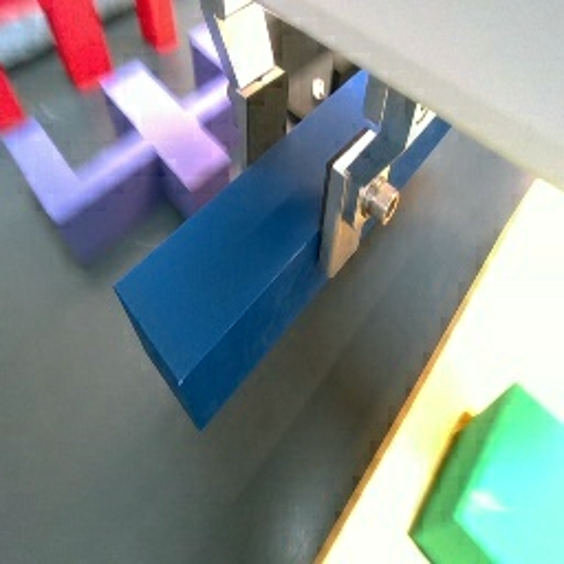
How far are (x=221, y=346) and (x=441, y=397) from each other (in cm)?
7.7

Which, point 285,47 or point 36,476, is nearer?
point 36,476

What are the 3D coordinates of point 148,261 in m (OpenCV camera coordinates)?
(-0.047, -0.007, 0.128)

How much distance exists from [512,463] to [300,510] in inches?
3.64

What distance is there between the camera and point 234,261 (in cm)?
13.0

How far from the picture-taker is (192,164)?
20.1 cm

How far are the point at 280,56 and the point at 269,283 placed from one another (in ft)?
0.662

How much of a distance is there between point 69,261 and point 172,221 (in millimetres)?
63

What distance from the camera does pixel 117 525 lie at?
0.146 metres

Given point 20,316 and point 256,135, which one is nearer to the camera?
point 256,135

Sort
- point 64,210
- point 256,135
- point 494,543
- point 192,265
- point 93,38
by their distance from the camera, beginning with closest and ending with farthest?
point 494,543 → point 192,265 → point 256,135 → point 64,210 → point 93,38

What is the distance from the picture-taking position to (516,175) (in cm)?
25.2

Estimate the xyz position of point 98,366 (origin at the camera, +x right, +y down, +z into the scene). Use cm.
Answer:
(-9.2, 3.2, 17.7)

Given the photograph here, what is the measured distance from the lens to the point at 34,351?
180 millimetres

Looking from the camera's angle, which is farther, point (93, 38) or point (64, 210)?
point (93, 38)

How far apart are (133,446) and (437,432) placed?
0.428ft

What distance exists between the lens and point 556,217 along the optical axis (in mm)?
159

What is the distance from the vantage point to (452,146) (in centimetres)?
26.4

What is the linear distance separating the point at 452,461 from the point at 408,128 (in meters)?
0.078

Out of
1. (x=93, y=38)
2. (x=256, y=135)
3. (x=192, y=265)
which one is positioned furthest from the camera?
(x=93, y=38)

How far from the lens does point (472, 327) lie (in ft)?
0.432

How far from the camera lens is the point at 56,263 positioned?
0.671ft

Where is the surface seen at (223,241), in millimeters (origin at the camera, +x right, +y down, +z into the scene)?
(-20, -13, 134)
